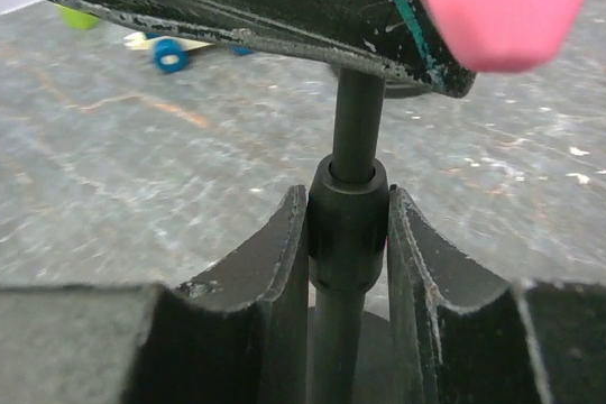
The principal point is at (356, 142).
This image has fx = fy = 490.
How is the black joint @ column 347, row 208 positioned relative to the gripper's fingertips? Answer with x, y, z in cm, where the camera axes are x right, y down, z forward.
(-0.1, 0.0, -2.5)
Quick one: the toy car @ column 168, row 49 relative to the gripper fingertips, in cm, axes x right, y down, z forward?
(-15.6, -9.4, 25.6)
